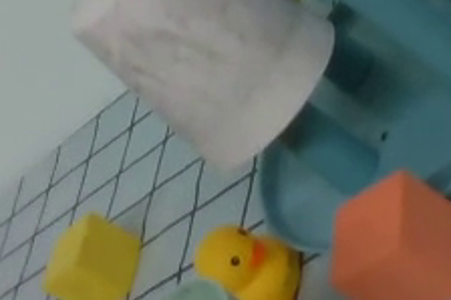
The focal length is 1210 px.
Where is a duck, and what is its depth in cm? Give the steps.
Pixel: (256, 266)
Opposite edges: (208, 236), (294, 295)
Apparent span = √((294 - 208)² + (295 - 236)²) = 104 px
True span ≈ 4.3 cm
Depth = focal length · true span / apparent span = 1210 · 4.3 / 104 = 50.0 cm
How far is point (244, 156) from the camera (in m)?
0.468
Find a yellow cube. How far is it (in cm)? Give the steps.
Pixel: (89, 276)
Opposite edges: (55, 246), (129, 283)
Apparent span = √((129 - 55)² + (283 - 246)²) = 83 px
True span ≈ 4.5 cm
Depth = focal length · true span / apparent span = 1210 · 4.5 / 83 = 65.6 cm
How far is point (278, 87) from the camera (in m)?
0.448
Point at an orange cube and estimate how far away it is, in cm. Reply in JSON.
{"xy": [399, 232], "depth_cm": 40.8}
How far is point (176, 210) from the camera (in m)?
0.633
